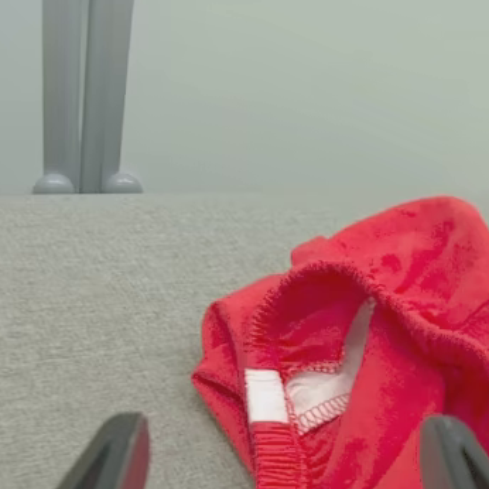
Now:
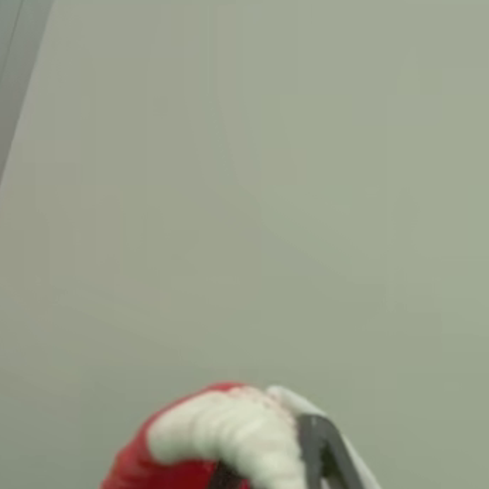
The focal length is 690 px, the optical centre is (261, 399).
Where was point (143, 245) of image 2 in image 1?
out of view
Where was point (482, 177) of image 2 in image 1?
out of view
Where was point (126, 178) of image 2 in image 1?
out of view
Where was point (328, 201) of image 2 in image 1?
out of view
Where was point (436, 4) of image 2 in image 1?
out of view
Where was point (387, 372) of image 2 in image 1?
out of view
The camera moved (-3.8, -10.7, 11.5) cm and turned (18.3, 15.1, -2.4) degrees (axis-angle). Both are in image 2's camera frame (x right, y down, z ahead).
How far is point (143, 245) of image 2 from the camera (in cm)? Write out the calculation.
Same point in image 1: out of view, so can't triangulate
Depth by eye: about 56.6 cm
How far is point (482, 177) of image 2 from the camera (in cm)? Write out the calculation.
Same point in image 1: out of view, so can't triangulate
Depth by eye: about 75.4 cm
